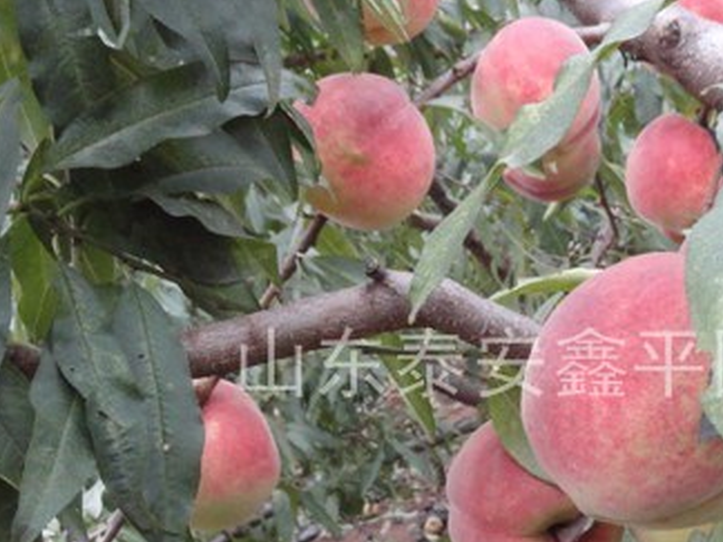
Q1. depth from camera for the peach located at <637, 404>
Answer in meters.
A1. 0.520

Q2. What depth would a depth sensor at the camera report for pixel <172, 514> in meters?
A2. 0.557

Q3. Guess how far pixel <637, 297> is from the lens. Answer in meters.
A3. 0.527

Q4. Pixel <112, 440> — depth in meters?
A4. 0.546

